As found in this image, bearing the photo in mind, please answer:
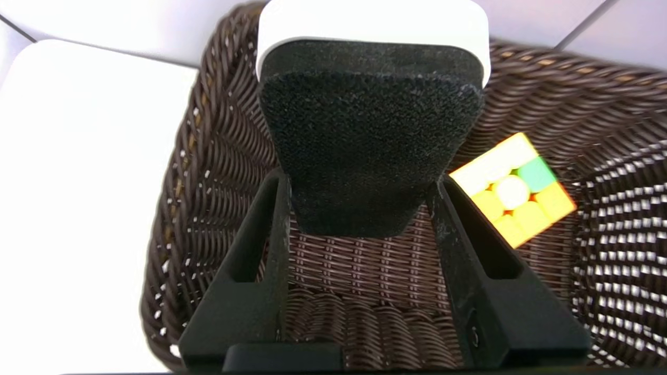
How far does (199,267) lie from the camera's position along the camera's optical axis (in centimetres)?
18.1

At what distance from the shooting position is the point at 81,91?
294mm

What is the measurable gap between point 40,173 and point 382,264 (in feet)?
0.94

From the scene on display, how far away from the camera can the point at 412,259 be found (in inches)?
9.97

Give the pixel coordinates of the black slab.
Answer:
(369, 139)

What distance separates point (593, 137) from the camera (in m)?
0.22

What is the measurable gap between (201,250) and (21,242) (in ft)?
0.64

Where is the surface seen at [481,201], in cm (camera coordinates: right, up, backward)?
(8.8, -0.9, -20.1)

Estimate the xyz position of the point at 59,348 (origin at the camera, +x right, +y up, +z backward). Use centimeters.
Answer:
(-20.3, -12.0, -24.9)

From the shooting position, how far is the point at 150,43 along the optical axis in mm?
276

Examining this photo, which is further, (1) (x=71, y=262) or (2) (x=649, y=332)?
(1) (x=71, y=262)

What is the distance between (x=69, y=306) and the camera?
10.04 inches

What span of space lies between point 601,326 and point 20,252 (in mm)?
429

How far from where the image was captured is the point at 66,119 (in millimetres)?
288

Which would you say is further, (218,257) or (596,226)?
(596,226)

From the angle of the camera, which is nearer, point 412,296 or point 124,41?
point 412,296

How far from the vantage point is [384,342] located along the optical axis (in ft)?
0.66
